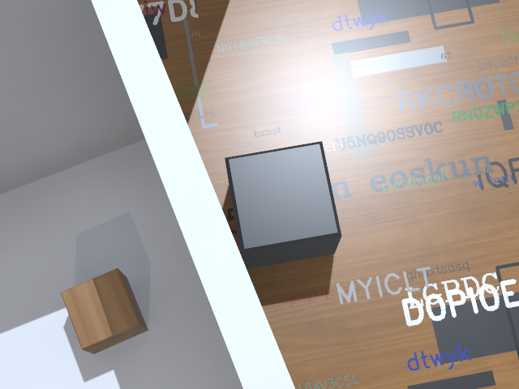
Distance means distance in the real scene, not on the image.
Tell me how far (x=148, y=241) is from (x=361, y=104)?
0.120 m

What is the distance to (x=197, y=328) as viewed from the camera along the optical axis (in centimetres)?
37.3

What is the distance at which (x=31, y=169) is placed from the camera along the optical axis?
1.237ft

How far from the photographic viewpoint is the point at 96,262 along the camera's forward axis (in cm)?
38.2

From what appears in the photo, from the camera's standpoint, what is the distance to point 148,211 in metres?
0.387

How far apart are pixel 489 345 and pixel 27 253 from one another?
212 millimetres

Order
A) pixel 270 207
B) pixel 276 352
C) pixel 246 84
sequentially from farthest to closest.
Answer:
1. pixel 246 84
2. pixel 270 207
3. pixel 276 352

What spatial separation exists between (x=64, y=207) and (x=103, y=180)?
0.022 m

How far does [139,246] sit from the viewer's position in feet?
1.257

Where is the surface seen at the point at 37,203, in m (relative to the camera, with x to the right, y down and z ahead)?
(-0.102, 0.004, 0.389)

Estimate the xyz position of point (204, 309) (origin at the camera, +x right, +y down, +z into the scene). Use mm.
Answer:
(-24, 52, 376)

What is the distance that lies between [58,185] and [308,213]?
0.401 feet

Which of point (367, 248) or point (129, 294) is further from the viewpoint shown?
point (367, 248)

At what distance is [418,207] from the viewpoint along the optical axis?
0.390 meters

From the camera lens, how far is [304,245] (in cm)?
35.2

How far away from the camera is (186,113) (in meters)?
0.403

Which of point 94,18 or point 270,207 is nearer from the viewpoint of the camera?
point 94,18

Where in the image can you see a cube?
(283, 205)
